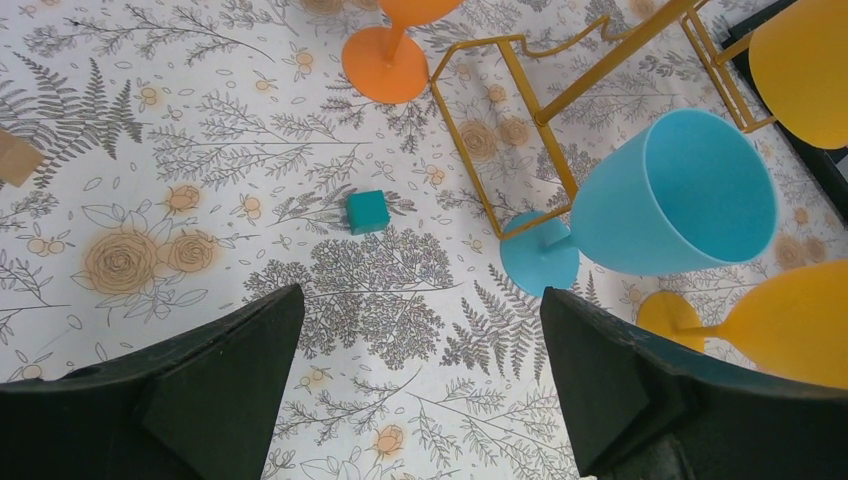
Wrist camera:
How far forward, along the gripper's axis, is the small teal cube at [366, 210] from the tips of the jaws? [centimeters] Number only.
13.4
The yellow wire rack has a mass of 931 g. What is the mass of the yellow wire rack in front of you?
931 g
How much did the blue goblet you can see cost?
I can't tell its price from the photo.
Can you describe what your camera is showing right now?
Between two dark gripper fingers, I see a small teal cube on a floral-patterned surface, with blue, yellow and orange goblets around a yellow wire rack and part of a tan block at the left edge.
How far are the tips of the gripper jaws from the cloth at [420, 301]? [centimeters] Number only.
18.0
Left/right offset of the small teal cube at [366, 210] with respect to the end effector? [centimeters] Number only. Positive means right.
-4.0
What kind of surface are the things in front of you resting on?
A white surface with a floral and leaf print
